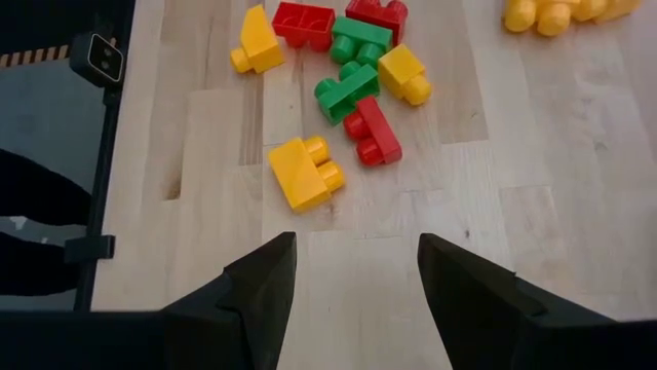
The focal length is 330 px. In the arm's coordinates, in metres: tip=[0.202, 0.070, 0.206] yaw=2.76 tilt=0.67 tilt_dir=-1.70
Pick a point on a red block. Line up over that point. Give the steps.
Red block: at (368, 128)
Going straight down, the gripper lands at: (386, 271)
Gap right in the image ≈ -0.011 m
Gap up in the image ≈ 0.133 m
Image right, in the arm's axes = (cos(yaw), sin(yaw)) = (cos(2.76), sin(2.76)) = (-0.928, 0.372)
Image up, in the arm's axes = (-sin(yaw), cos(yaw)) = (-0.372, -0.928)
Move = gap right · image right + gap up · image up = -0.011 · (-0.928, 0.372) + 0.133 · (-0.372, -0.928) = (-0.039, -0.128) m
New position = tip + move = (0.202, 0.070) + (-0.039, -0.128) = (0.163, -0.058) m
Length of the move = √((-0.039)² + (-0.128)²) = 0.134 m
Lined up before moving (within 0.02 m)? 0.134 ≥ 0.02, so no
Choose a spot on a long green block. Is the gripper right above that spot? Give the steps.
Long green block: at (361, 39)
Going straight down, the gripper lands at: (386, 271)
Gap right in the image ≈ -0.013 m
Gap up in the image ≈ 0.235 m
Image right, in the arm's axes = (cos(yaw), sin(yaw)) = (cos(2.76), sin(2.76)) = (-0.928, 0.372)
Image up, in the arm's axes = (-sin(yaw), cos(yaw)) = (-0.372, -0.928)
Move = gap right · image right + gap up · image up = -0.013 · (-0.928, 0.372) + 0.235 · (-0.372, -0.928) = (-0.075, -0.223) m
New position = tip + move = (0.202, 0.070) + (-0.075, -0.223) = (0.127, -0.153) m
Length of the move = √((-0.075)² + (-0.223)²) = 0.235 m
Lined up (within 0.02 m)? 0.235 ≥ 0.02, so no
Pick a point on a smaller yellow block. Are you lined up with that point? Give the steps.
Smaller yellow block: at (402, 77)
Going straight down, the gripper lands at: (386, 271)
Gap right in the image ≈ 0.025 m
Gap up in the image ≈ 0.185 m
Image right, in the arm's axes = (cos(yaw), sin(yaw)) = (cos(2.76), sin(2.76)) = (-0.928, 0.372)
Image up, in the arm's axes = (-sin(yaw), cos(yaw)) = (-0.372, -0.928)
Move = gap right · image right + gap up · image up = 0.025 · (-0.928, 0.372) + 0.185 · (-0.372, -0.928) = (-0.092, -0.162) m
New position = tip + move = (0.202, 0.070) + (-0.092, -0.162) = (0.110, -0.092) m
Length of the move = √((-0.092)² + (-0.162)²) = 0.186 m
Lined up (within 0.02 m)? 0.186 ≥ 0.02, so no
